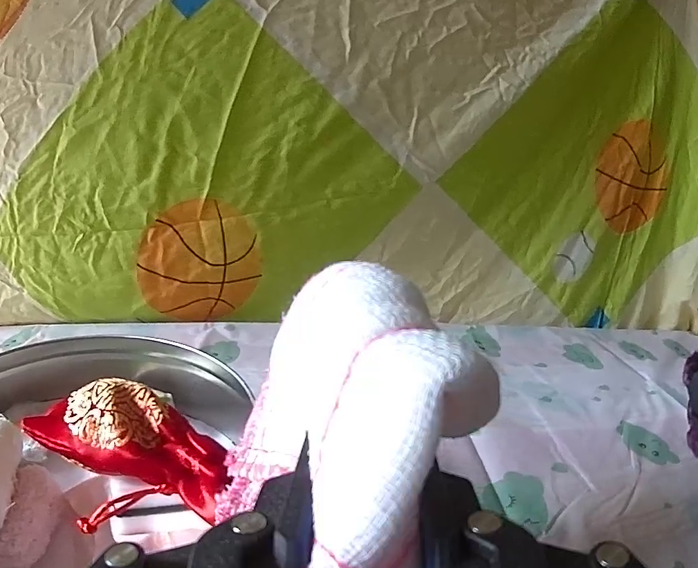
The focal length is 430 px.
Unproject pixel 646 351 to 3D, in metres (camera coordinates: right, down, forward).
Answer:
(0.379, 0.075, 0.437)

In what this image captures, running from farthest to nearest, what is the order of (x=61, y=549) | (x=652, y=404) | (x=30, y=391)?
(x=652, y=404)
(x=30, y=391)
(x=61, y=549)

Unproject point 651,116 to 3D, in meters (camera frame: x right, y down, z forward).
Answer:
(0.401, -0.244, 0.434)

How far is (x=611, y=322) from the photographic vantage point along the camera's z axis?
52.0cm

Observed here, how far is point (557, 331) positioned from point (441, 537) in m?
0.485

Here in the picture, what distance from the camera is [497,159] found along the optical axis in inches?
17.58

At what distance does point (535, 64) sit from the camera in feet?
1.323

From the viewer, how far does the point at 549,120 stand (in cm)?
43.4

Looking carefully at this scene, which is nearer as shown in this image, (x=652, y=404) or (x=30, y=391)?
(x=30, y=391)

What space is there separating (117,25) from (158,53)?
69 millimetres

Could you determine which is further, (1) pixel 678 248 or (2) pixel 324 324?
(1) pixel 678 248

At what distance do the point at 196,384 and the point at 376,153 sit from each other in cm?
28.6

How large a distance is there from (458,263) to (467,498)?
428 mm

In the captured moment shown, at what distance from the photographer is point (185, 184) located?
1.344 ft

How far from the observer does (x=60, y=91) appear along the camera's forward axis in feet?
1.173

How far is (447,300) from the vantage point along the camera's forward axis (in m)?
0.507

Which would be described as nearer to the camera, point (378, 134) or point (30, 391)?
point (30, 391)

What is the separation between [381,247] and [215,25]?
308 millimetres

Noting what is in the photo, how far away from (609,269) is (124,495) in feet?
1.911

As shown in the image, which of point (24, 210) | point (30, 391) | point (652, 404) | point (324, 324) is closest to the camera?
point (324, 324)

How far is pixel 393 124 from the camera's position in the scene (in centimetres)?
41.6

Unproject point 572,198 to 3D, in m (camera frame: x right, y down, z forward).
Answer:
(0.277, -0.115, 0.472)

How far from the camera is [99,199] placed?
1.316 ft
